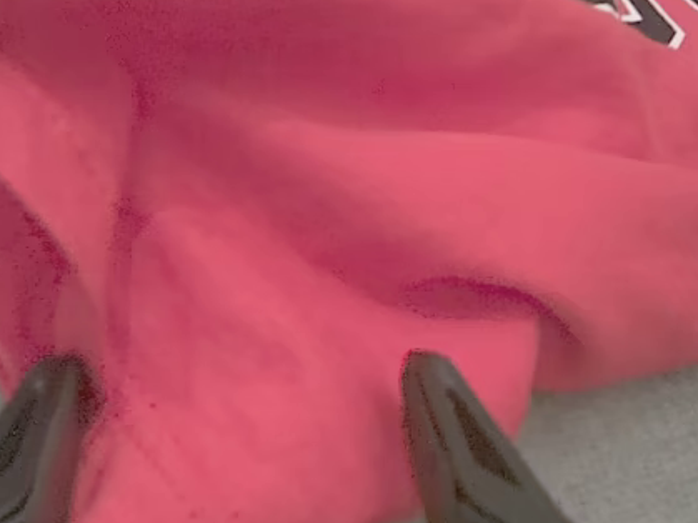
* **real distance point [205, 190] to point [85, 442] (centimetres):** 4.5
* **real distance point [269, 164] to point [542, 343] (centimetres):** 5.4
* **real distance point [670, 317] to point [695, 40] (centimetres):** 12.2
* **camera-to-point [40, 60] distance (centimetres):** 10.7
